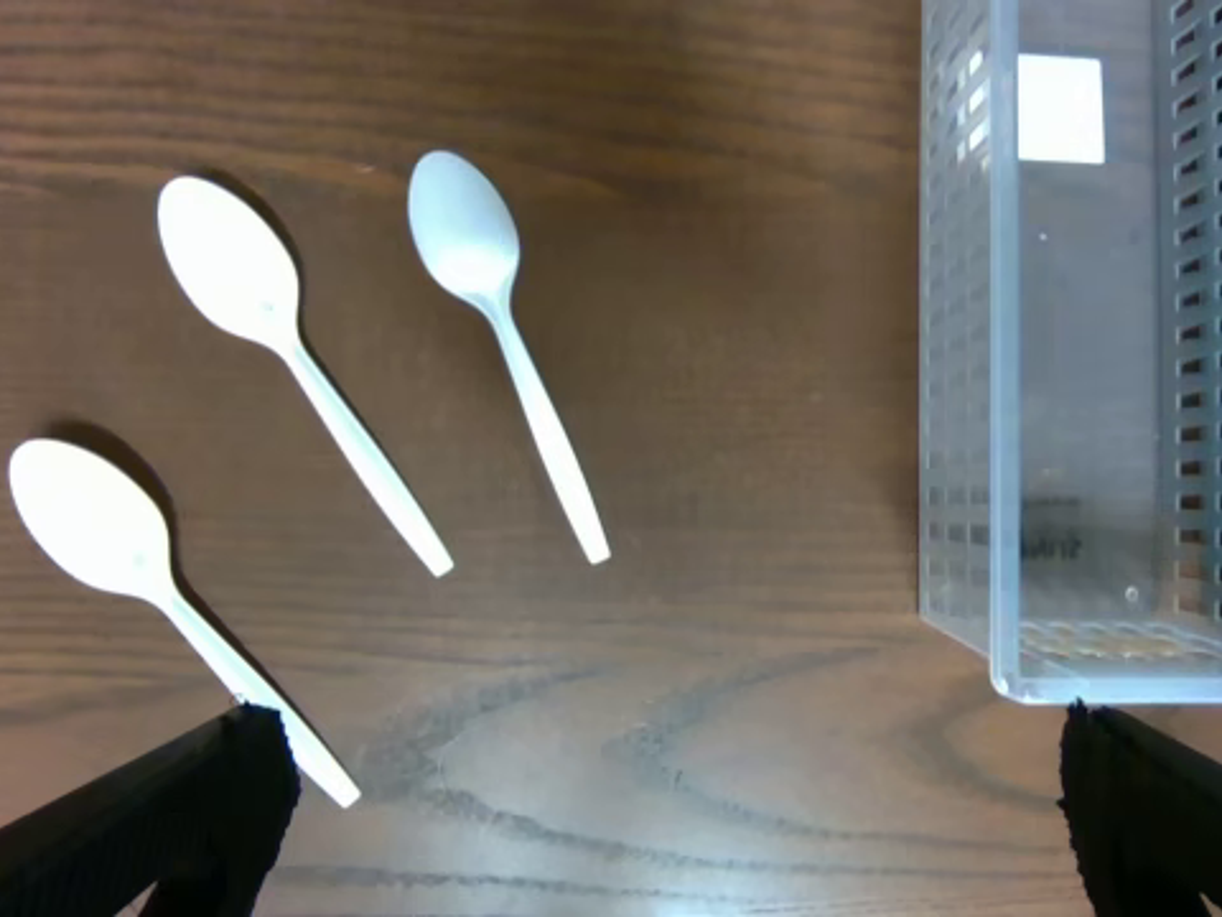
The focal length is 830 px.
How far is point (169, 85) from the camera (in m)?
0.306
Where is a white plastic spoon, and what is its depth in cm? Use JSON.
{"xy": [92, 518], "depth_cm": 28.8}
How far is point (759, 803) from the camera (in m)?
0.316
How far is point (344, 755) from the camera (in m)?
0.301
